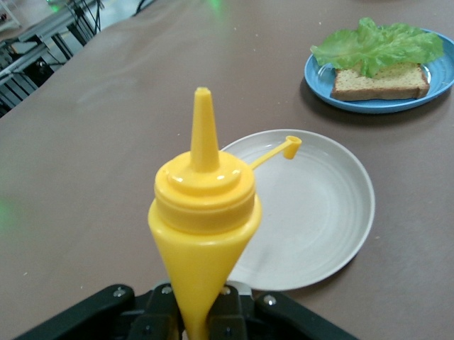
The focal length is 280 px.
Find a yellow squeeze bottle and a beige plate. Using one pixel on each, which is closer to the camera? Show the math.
Yellow squeeze bottle: pixel (204, 212), depth ~ 8.6 cm
Beige plate: pixel (312, 212), depth ~ 29.2 cm
Comparison: 8.6 < 29.2
Closer: yellow squeeze bottle
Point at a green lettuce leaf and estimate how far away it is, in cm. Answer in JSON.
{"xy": [375, 43], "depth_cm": 39.4}
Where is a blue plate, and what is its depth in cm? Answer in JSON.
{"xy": [368, 106], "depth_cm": 33.6}
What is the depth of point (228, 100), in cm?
46.1
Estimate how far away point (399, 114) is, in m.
0.35
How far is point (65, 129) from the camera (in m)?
0.55
